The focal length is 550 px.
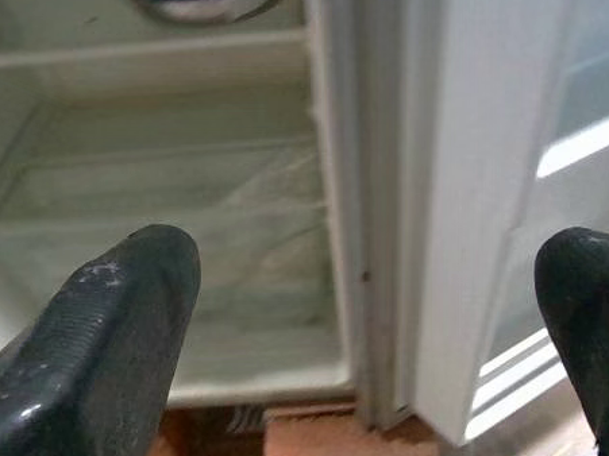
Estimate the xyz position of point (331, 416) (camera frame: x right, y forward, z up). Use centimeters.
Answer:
(3.4, 67.5, -23.4)

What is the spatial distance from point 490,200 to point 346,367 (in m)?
0.376

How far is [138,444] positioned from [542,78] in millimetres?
250

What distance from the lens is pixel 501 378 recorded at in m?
0.512

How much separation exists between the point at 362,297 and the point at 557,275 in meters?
0.378

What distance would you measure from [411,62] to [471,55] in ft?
0.119

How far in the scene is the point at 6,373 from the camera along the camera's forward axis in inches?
2.34

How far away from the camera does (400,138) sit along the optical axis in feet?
1.120

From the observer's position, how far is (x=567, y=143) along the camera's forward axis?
0.344 meters

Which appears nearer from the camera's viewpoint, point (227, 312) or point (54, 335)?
point (54, 335)

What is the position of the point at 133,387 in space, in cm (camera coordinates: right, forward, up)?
(-2.2, 7.2, -2.1)

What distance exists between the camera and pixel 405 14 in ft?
0.935

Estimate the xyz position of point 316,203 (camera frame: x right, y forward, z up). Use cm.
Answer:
(1.3, 55.4, 2.5)

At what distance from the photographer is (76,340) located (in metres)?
0.063

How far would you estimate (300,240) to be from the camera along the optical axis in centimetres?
59.6

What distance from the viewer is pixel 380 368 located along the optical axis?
54.2cm

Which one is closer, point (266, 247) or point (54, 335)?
point (54, 335)

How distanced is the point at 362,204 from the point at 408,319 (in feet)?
0.455

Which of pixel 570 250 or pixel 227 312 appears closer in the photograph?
pixel 570 250

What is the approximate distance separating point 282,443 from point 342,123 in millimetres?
461

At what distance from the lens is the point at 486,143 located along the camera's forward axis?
30.5 cm

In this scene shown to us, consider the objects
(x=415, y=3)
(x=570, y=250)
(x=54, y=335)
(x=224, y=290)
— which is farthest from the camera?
(x=224, y=290)

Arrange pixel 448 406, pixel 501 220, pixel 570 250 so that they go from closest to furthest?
pixel 570 250 → pixel 501 220 → pixel 448 406
